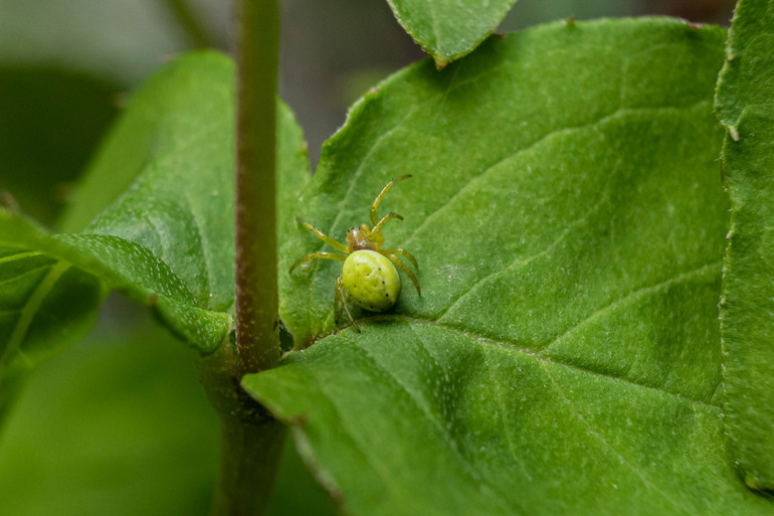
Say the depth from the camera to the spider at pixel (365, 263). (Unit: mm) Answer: 91 mm
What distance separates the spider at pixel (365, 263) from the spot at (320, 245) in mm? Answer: 5 mm
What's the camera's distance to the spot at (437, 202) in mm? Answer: 88 mm
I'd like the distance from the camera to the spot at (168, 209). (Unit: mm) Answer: 91 mm
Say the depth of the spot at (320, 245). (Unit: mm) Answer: 89 mm
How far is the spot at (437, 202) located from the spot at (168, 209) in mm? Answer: 23 mm
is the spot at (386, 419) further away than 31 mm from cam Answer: Yep
